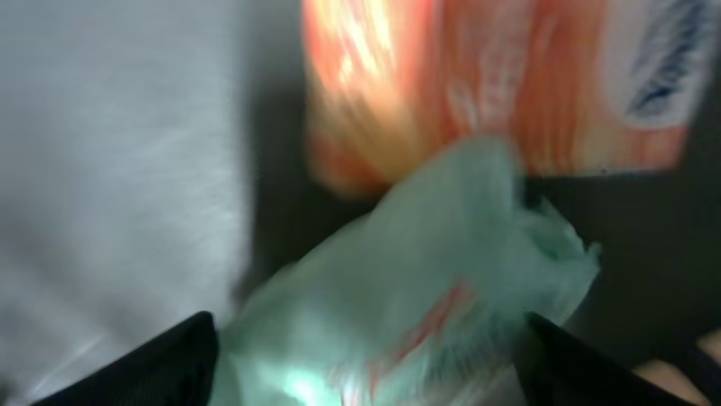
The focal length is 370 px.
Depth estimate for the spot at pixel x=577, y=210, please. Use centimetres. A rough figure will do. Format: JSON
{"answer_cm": 10}

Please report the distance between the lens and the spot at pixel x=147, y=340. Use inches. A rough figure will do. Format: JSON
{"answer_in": 5}

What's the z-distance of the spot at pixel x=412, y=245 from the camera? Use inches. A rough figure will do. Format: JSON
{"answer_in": 3}

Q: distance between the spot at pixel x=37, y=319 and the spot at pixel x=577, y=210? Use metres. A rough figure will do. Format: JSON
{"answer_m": 0.17}

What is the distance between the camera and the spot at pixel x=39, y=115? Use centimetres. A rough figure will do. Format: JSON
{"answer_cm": 9}

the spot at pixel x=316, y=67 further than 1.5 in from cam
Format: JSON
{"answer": true}

